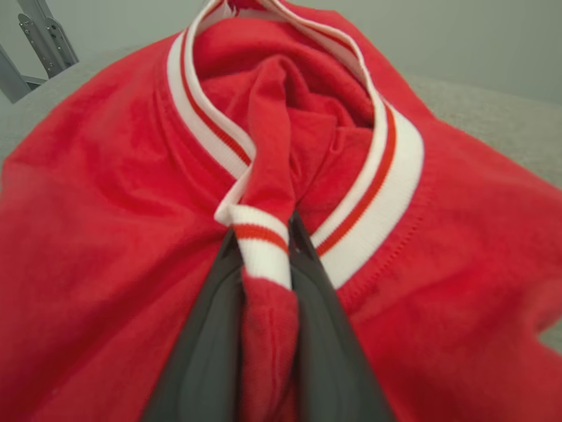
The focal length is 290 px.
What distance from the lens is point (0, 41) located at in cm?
38.3

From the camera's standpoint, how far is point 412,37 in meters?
0.371

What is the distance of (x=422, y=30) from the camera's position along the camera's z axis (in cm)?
36.2

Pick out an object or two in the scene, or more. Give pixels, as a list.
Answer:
- soft red garment (77, 193)

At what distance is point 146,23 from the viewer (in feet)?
1.193

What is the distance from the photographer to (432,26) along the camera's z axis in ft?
1.173

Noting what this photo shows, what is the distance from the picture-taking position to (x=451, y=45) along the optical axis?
377mm
